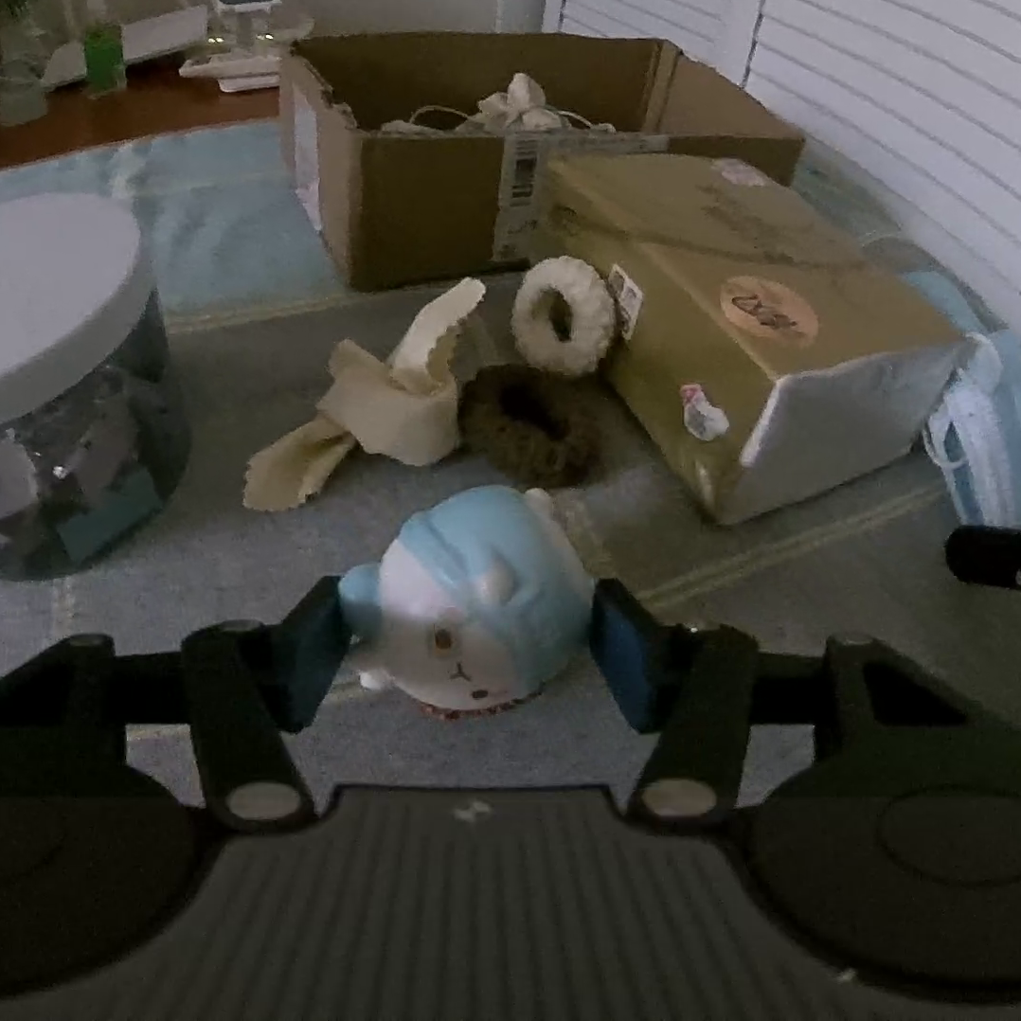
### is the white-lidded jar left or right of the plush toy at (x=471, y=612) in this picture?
Left.

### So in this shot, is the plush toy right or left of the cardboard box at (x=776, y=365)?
Left.

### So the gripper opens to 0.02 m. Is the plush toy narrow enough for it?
No.

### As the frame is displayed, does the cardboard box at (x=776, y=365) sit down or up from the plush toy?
Up.

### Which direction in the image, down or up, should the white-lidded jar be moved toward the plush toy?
Down.

